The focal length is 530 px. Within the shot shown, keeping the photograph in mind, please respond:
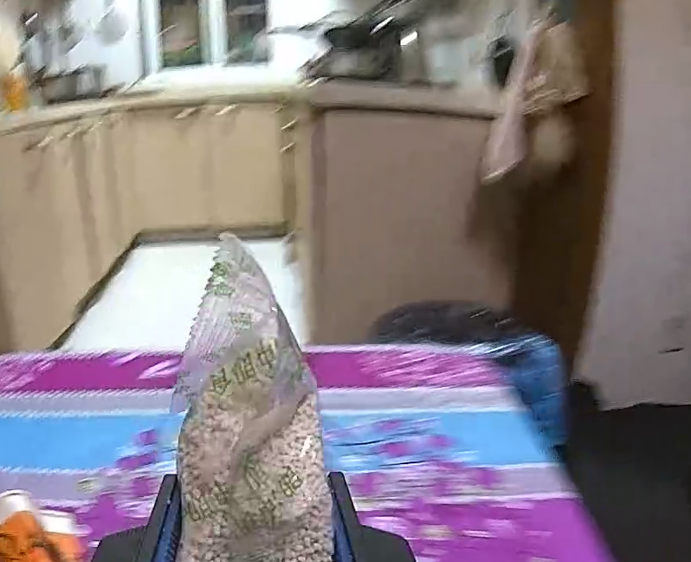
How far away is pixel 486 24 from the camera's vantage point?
1.453m

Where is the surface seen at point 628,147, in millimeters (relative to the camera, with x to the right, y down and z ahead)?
(579, -282, 949)

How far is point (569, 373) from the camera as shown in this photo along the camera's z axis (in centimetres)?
113.2

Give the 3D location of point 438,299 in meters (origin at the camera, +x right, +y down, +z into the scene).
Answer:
(0.236, 0.042, 1.335)

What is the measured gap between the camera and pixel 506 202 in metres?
1.264

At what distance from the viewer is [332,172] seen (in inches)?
46.88

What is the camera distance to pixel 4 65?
189.7 centimetres

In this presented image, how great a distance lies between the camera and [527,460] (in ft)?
1.320

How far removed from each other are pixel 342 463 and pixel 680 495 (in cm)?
79.4

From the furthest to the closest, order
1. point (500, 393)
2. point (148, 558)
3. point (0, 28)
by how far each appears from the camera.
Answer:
point (0, 28) > point (500, 393) > point (148, 558)

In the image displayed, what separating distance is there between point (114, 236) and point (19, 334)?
1.064 m

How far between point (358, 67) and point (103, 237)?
126.2 centimetres

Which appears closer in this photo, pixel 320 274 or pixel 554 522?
pixel 554 522

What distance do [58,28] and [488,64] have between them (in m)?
2.376

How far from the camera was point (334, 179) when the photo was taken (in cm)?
119.9

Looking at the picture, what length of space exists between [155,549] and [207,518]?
0.048 ft

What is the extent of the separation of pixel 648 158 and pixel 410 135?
0.531m

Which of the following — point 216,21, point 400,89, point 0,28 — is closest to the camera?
point 400,89

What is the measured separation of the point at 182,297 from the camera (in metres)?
2.026

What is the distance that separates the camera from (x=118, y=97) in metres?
2.398

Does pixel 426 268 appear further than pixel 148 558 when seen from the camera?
Yes

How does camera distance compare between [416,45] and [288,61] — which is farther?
[288,61]

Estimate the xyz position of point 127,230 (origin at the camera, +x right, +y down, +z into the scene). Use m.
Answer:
(-1.057, -0.267, 2.461)
